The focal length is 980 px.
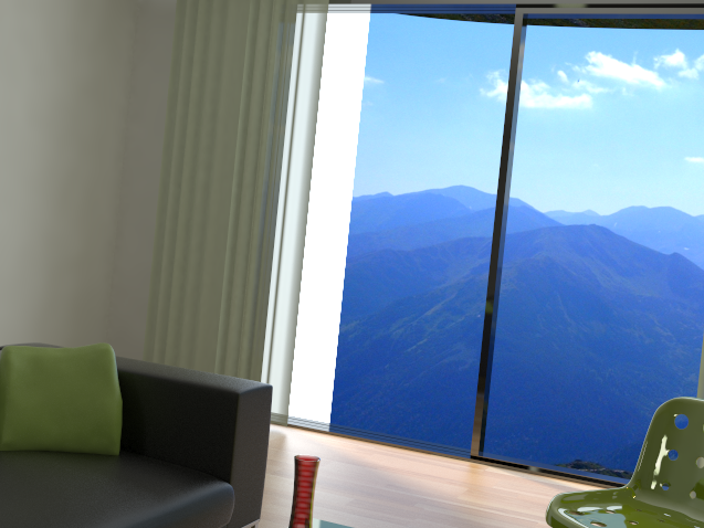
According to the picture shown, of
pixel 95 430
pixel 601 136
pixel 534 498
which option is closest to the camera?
pixel 95 430

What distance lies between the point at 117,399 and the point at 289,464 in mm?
1750

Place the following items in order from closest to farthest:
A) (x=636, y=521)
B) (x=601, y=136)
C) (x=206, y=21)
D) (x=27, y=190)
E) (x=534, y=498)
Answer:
(x=636, y=521), (x=534, y=498), (x=27, y=190), (x=206, y=21), (x=601, y=136)

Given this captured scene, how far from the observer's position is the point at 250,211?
5.64 m

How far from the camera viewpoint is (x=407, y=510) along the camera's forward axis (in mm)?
4192

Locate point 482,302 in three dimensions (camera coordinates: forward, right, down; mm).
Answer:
(11384, 1508, 440)

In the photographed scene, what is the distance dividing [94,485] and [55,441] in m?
0.38

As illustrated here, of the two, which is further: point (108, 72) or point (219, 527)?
point (108, 72)

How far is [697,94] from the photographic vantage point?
10.7 metres

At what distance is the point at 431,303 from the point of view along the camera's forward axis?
451 inches

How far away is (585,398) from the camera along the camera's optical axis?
11104mm

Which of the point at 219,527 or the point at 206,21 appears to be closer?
the point at 219,527

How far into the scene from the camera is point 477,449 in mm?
5261

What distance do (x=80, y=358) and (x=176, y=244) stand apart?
2596 mm

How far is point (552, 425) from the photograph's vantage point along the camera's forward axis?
36.8ft

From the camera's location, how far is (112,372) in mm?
3200

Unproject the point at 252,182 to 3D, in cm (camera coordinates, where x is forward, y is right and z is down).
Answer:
(564, -57, -47)

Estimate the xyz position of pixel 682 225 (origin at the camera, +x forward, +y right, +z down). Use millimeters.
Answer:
(10734, 3597, -417)

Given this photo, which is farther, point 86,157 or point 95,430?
point 86,157

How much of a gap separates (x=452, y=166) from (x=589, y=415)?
10.6ft

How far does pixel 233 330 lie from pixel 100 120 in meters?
1.52

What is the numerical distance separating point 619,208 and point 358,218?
292cm

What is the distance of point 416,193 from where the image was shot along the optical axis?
37.4ft
